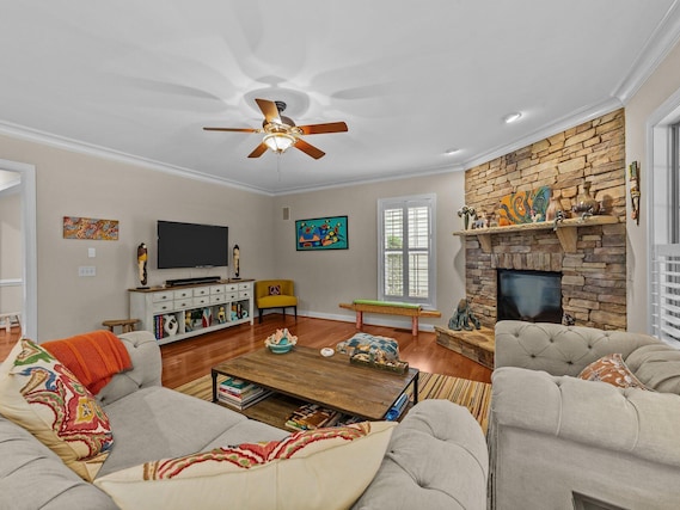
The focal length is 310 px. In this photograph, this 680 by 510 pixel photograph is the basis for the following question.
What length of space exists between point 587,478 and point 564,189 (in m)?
2.82

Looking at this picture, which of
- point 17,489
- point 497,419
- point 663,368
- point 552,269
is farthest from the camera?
point 552,269

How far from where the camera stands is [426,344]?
4.08 metres

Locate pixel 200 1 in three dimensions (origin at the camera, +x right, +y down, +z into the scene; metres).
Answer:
(-0.71, -1.28, 1.53)

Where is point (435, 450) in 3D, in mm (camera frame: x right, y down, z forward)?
(245, 504, 794)

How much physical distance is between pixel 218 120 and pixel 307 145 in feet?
3.07

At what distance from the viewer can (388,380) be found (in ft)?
6.58

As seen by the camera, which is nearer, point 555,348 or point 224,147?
point 555,348

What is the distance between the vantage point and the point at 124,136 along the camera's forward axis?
3252mm

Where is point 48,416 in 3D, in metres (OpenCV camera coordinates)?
(-1.02, 0.56, 1.05)

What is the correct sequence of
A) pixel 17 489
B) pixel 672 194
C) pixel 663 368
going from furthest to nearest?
pixel 672 194 > pixel 663 368 > pixel 17 489

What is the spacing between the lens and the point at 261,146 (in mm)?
2760

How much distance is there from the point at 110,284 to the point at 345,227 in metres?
3.50

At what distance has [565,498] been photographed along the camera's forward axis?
3.46ft

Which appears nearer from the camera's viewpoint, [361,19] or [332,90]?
[361,19]

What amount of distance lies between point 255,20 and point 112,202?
3.22 meters

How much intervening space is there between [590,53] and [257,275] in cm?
528

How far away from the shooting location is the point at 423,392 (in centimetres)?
268

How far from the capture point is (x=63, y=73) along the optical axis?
82.8 inches

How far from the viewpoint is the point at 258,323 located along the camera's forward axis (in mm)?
5345

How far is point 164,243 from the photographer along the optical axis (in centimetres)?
424

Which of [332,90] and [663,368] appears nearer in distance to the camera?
[663,368]

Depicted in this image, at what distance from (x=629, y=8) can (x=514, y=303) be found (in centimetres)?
283
